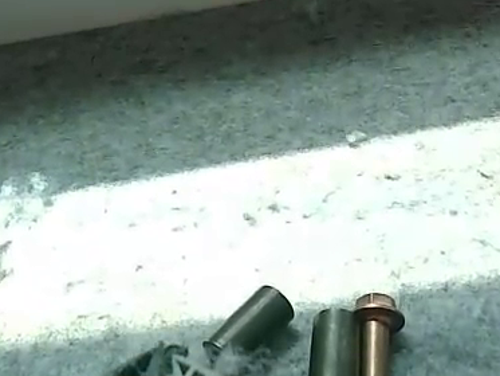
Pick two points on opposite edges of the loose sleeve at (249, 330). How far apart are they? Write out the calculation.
Physical size ≈ 1.5 cm
Opposite edges: (234, 313), (261, 342)
Apparent size = √((261 - 234)² + (342 - 313)²) = 40 px
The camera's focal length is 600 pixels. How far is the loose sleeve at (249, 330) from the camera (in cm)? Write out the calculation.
Depth = focal length × physical size / apparent size = 600 × 1.5 / 40 = 22.5 cm
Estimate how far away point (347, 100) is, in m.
0.337
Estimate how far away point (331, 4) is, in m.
0.412
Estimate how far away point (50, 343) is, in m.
0.249
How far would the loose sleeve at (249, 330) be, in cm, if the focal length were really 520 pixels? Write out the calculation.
Depth = focal length × physical size / apparent size = 520 × 1.5 / 40 = 19.5 cm
